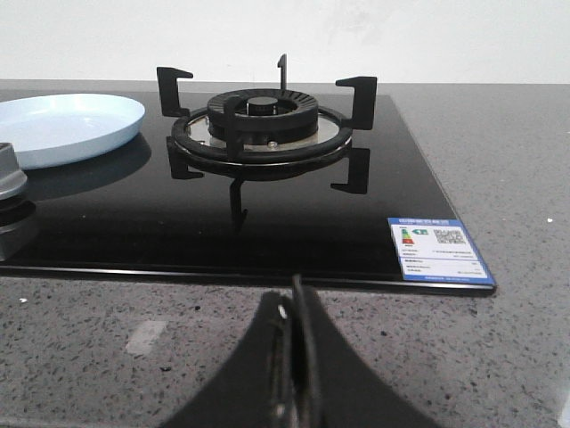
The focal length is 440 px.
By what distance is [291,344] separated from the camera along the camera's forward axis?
9.2 cm

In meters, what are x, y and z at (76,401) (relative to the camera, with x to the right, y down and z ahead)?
(-0.082, 0.079, 0.177)

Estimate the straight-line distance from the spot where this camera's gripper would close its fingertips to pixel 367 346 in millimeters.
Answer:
98

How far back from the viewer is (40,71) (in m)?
0.721

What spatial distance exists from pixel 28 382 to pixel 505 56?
0.708 metres

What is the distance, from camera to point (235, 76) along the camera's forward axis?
702 millimetres

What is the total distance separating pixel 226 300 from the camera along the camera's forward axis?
23.0 centimetres

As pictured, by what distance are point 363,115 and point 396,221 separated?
159 millimetres

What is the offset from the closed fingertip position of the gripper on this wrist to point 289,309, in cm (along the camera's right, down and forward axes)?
(-0.1, -0.8, -1.7)

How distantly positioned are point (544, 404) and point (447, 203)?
0.154m

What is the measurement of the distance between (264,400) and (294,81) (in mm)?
670

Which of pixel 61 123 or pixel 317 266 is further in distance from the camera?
pixel 61 123

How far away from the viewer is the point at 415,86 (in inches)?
25.87

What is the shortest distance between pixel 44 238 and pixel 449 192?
11.28 inches

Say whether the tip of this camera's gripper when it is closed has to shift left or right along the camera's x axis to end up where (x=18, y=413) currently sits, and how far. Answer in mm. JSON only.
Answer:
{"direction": "left", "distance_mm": 106}

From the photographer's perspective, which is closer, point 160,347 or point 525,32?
point 160,347

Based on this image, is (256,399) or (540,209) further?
(540,209)

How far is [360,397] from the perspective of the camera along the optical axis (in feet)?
0.223

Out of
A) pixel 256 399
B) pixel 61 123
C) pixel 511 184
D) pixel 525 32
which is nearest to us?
pixel 256 399

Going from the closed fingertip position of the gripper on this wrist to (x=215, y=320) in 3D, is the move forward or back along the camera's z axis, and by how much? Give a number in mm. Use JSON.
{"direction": "forward", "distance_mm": 100}

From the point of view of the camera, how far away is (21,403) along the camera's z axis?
0.176 m

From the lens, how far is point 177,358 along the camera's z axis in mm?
196

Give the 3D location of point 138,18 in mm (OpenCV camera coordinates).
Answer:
(-217, -280, 669)

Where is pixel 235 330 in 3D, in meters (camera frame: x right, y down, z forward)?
(-0.022, 0.061, 0.211)

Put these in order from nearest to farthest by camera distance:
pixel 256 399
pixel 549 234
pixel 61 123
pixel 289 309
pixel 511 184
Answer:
pixel 256 399 < pixel 289 309 < pixel 549 234 < pixel 511 184 < pixel 61 123

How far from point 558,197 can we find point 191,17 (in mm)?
551

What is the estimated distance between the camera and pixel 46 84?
2.265 ft
